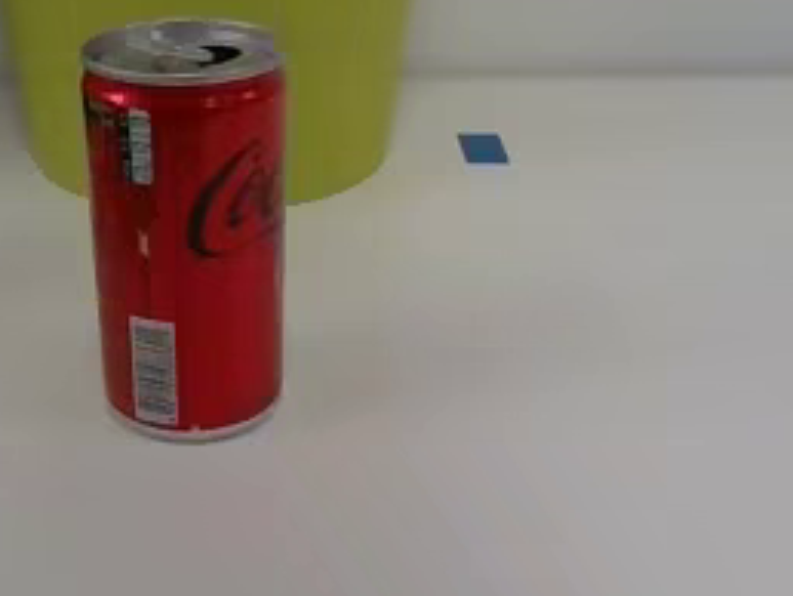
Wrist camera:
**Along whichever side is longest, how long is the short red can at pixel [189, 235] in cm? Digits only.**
11.1

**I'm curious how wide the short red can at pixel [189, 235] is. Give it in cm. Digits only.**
4.9

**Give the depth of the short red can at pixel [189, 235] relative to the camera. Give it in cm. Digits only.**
30.3

